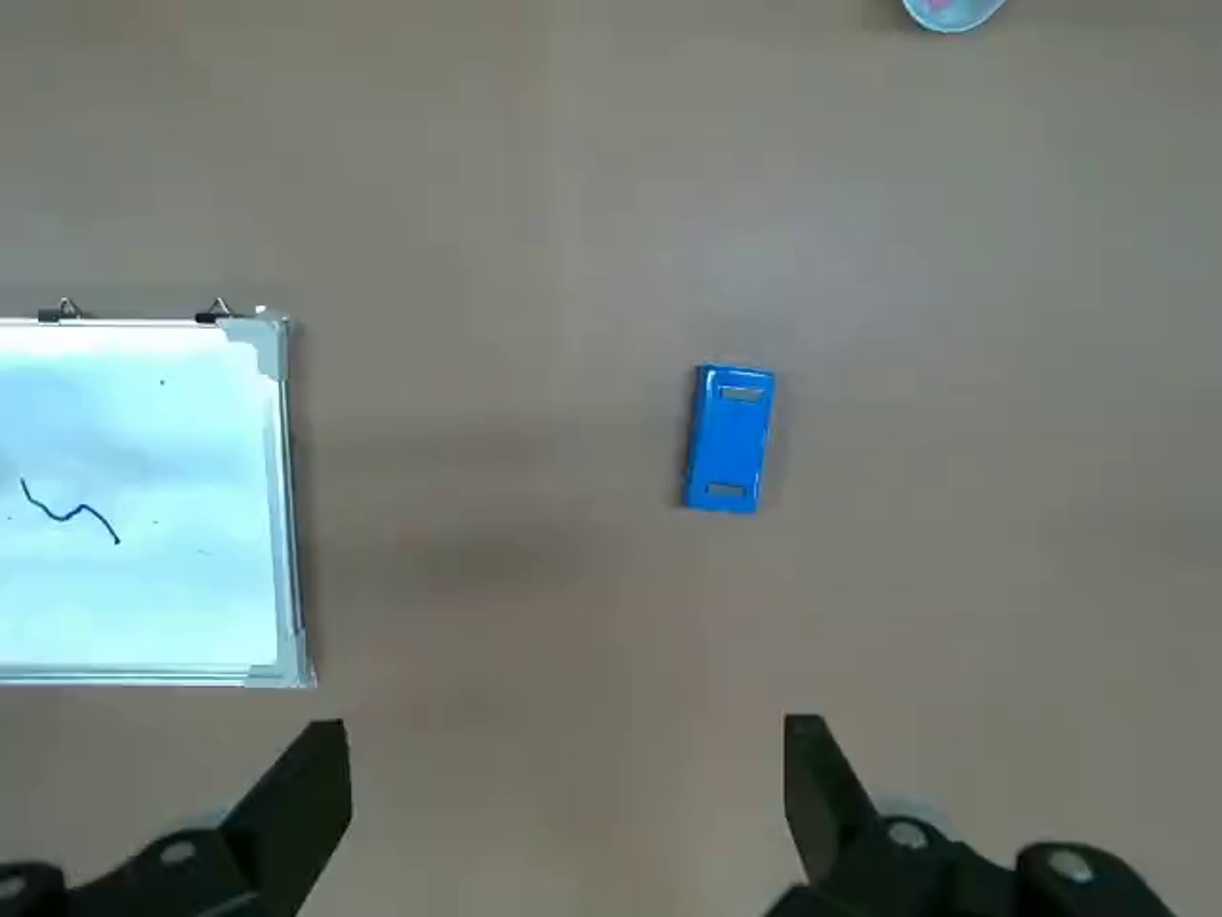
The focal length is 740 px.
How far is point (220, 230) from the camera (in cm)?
55.6
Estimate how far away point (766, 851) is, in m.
0.64
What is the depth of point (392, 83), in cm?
53.8
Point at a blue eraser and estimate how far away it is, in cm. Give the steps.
Pixel: (730, 440)
Edges: (720, 511), (736, 367)
Apparent size = √((736 − 720)² + (511 − 367)²) = 145 px
Real size ≈ 10.8 cm
Depth = focal length × real size / apparent size = 740 × 10.8 / 145 = 55.1 cm
